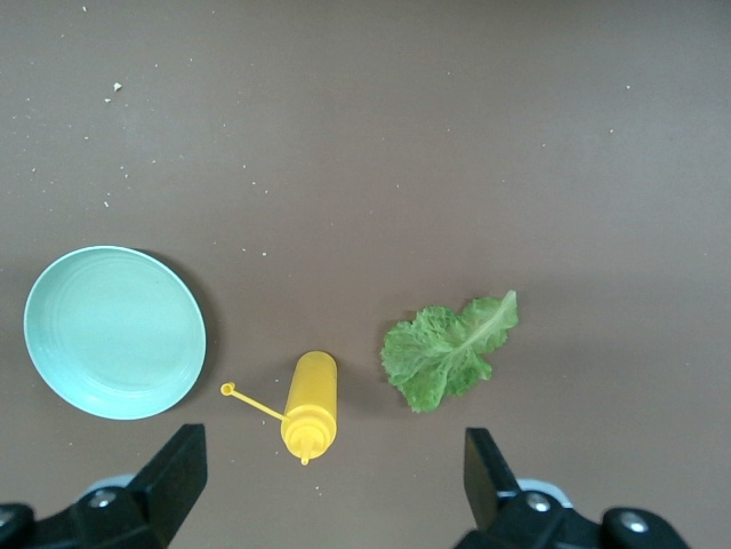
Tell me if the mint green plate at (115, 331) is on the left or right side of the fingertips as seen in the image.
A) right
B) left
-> B)
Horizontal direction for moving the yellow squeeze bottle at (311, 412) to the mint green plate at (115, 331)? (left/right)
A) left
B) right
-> A)
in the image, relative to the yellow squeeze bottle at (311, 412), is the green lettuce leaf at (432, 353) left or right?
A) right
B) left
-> A)
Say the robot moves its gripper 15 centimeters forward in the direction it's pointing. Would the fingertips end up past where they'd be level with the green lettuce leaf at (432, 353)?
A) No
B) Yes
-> A)
